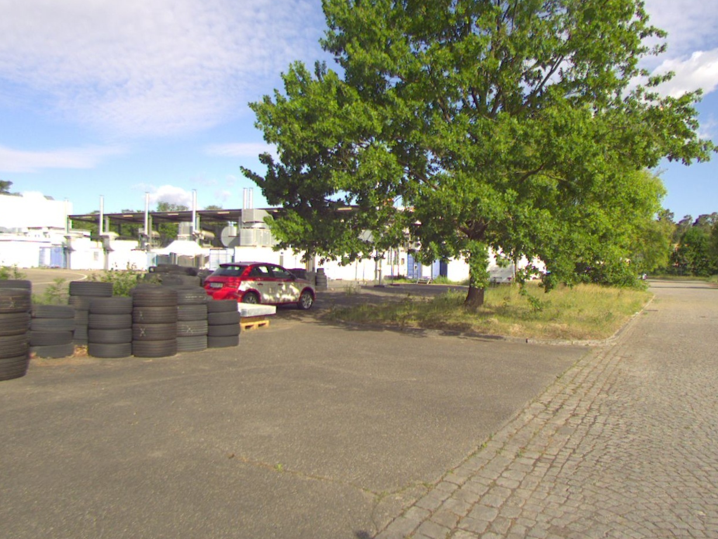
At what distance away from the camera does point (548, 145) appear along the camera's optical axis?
11.2m

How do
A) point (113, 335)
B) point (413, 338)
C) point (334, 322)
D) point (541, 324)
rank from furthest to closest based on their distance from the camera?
1. point (334, 322)
2. point (541, 324)
3. point (413, 338)
4. point (113, 335)

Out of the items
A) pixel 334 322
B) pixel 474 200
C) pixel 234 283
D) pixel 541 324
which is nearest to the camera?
pixel 474 200

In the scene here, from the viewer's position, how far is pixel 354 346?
10.2 meters

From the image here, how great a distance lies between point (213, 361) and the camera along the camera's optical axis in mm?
8470

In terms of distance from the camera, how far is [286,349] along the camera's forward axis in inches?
386

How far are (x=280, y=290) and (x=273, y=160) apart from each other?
4.32m

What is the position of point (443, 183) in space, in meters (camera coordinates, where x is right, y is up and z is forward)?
(1.73, 1.68, 11.84)

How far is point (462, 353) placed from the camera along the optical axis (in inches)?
389

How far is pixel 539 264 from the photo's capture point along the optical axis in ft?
36.5

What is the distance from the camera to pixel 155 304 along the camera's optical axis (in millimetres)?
8957

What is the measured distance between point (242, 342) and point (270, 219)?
3.69 m

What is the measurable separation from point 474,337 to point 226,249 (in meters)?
50.6

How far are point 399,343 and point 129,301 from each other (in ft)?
15.8

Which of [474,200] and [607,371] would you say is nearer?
[607,371]

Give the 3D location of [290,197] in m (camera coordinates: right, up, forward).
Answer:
(-1.74, 1.75, 14.67)

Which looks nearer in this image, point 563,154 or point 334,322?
point 563,154

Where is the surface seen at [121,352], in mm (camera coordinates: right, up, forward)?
(-3619, -1222, 8879)

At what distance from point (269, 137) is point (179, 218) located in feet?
216

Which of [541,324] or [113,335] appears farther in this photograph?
[541,324]

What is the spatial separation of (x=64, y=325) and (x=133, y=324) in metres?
0.96

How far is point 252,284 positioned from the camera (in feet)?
54.0

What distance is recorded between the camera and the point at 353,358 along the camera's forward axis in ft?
29.7
